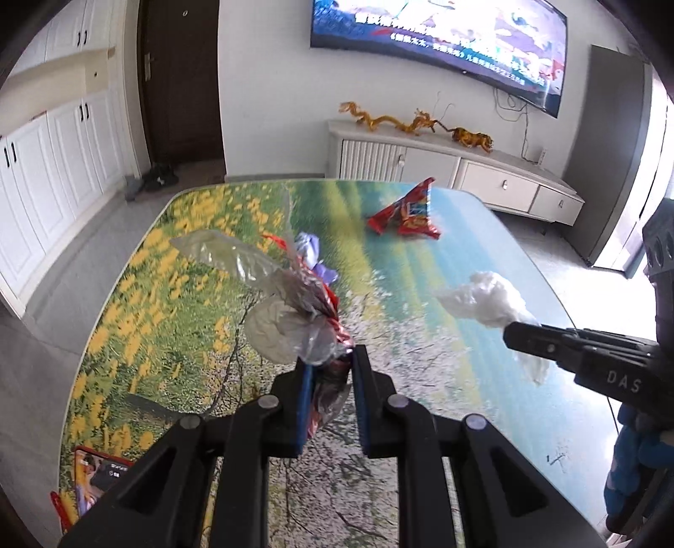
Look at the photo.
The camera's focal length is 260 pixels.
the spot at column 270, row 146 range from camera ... 124.5 cm
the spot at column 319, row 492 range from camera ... 12.6 cm
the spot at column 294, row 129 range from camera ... 118.3 cm
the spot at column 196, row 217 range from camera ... 33.8 cm
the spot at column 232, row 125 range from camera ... 114.4 cm
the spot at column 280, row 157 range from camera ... 130.2 cm
